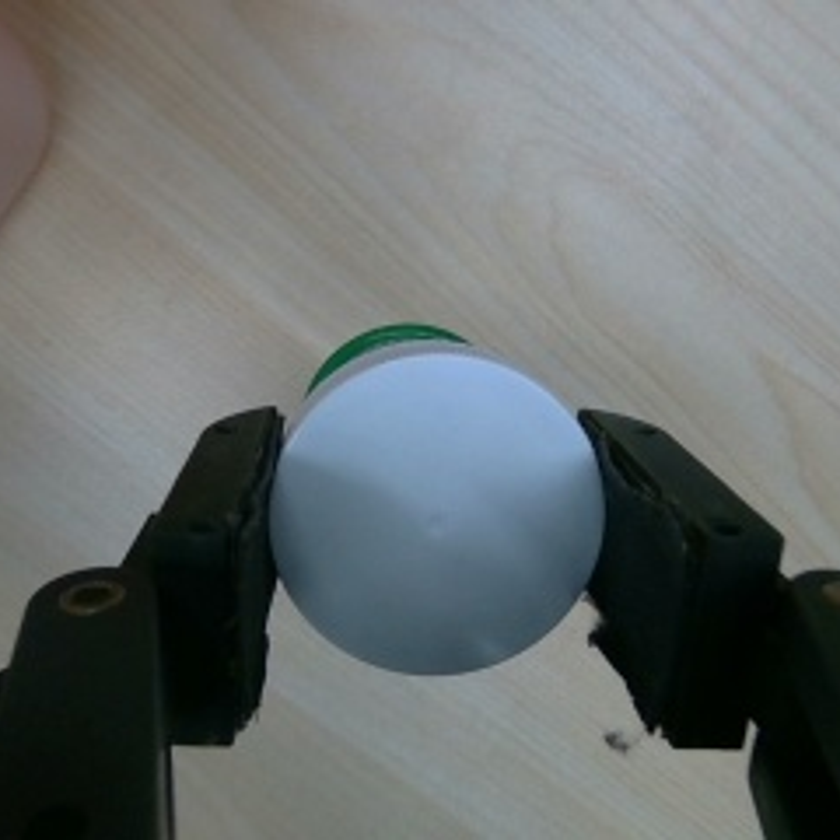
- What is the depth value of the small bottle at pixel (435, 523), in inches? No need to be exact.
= 3
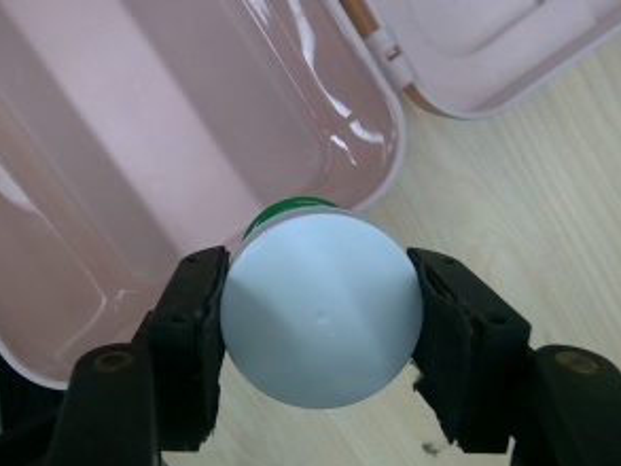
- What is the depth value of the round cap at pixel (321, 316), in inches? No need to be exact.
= 3
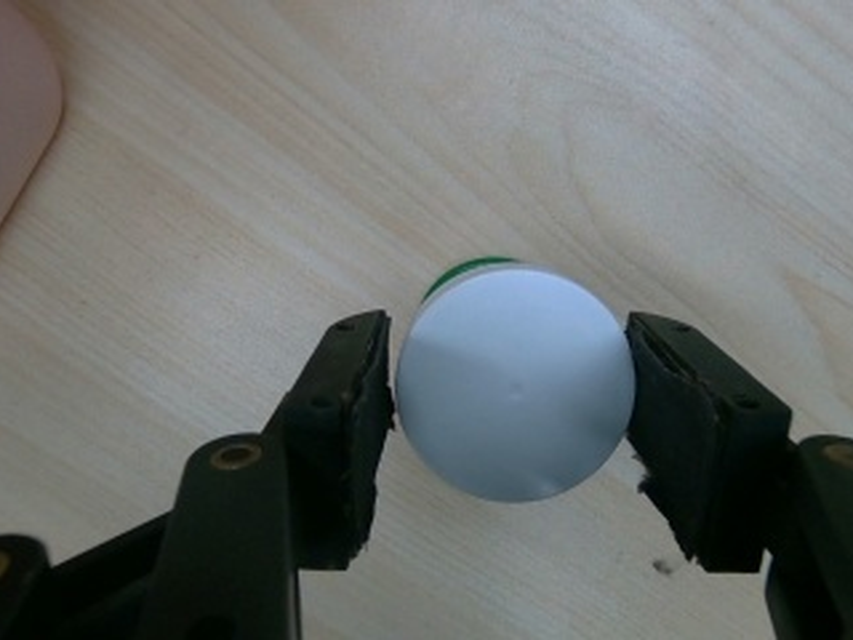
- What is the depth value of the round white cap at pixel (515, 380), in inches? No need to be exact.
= 3
